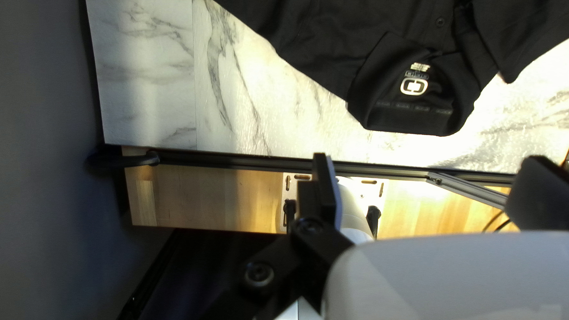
how far away is the spot at column 388, row 35 from the camera in this shot
I need it in centimeters. Write numbers in words. forty-seven centimetres
If you measured from the camera, would the spot at column 80, row 159 or the spot at column 510, row 13 be closer? the spot at column 510, row 13
Depth estimate for the spot at column 447, row 215, please. I need it in centimeters. Write numbers in words. fifty-nine centimetres
